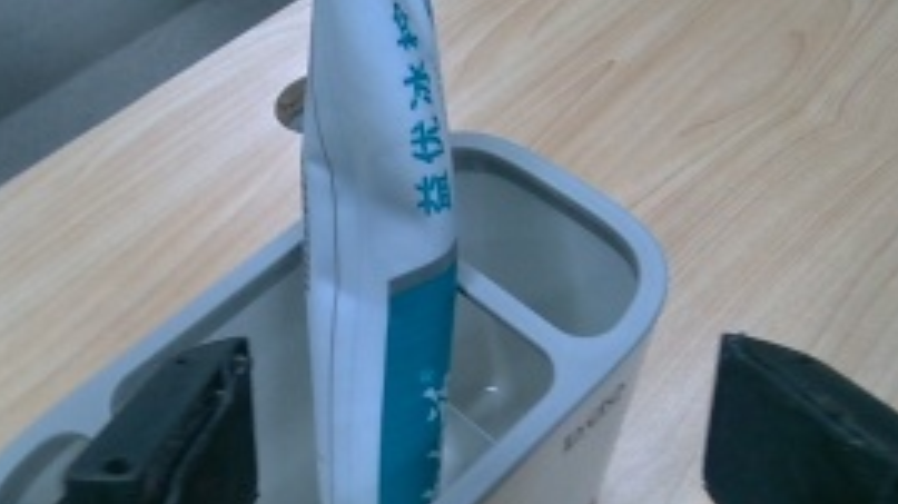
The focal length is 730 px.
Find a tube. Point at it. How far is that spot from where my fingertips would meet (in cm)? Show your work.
Where the fingertips would meet: pixel (469, 392), depth ≈ 11.4 cm
Tube: pixel (378, 278), depth ≈ 14.9 cm
Ahead = object depth - fingertip depth = 14.9 - 11.4 = 3.5 cm
Right of the fingertips ≈ -1.6 cm
Down from the fingertips ≈ -2.1 cm
Straight-line distance = √(ahead² + right² + down²) = √(3.5² + (-1.6)² + (-2.1)²) = 4.4 cm
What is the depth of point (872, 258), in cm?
28.0
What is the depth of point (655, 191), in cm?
31.1
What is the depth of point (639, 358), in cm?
15.3
